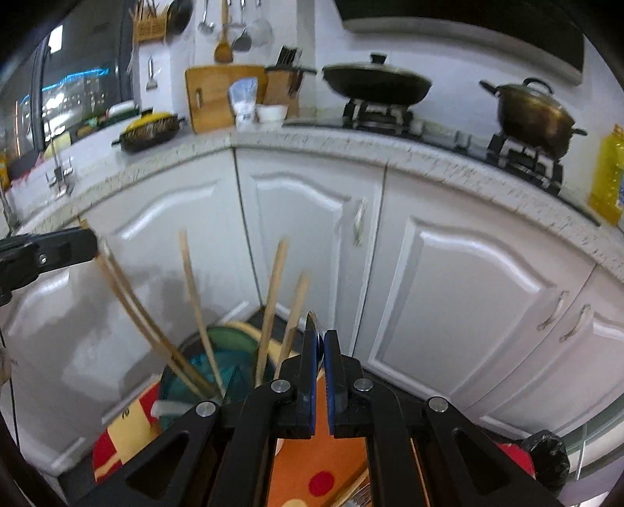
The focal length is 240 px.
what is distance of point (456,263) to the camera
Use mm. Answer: around 396mm
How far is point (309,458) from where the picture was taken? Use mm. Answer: around 227mm
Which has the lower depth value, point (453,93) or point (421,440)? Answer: point (421,440)
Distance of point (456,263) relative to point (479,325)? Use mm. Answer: around 159mm
